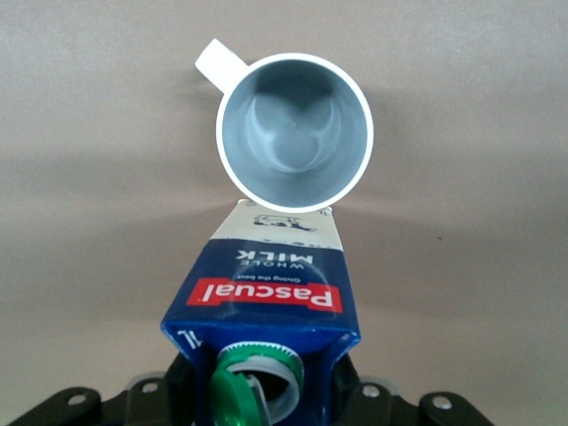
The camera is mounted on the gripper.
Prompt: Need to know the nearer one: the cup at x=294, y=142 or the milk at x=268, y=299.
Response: the milk

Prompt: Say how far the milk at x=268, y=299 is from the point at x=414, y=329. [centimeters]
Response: 24 centimeters

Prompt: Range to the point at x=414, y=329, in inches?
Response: 13 inches

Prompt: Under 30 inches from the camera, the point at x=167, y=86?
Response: yes

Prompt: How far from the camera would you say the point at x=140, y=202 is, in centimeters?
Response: 31 centimeters

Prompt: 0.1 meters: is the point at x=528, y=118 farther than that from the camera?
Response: yes

